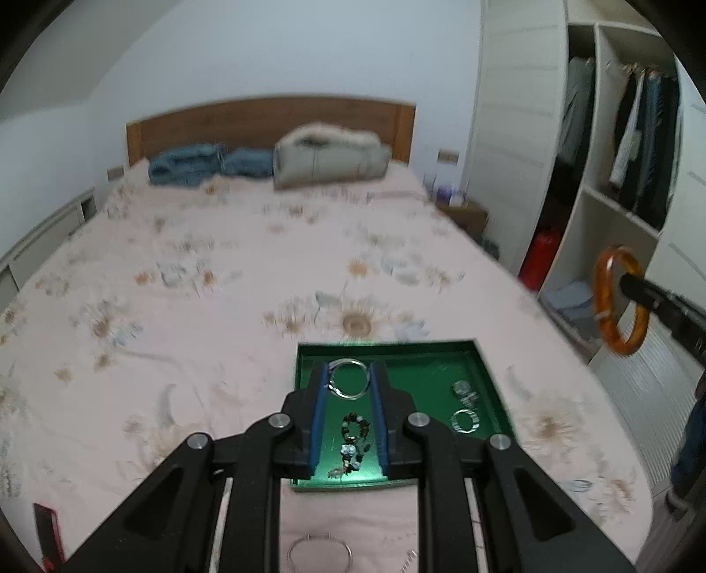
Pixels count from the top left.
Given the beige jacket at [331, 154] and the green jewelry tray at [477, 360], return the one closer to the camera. the green jewelry tray
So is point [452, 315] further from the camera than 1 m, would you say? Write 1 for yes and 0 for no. 0
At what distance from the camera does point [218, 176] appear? 1.132 m
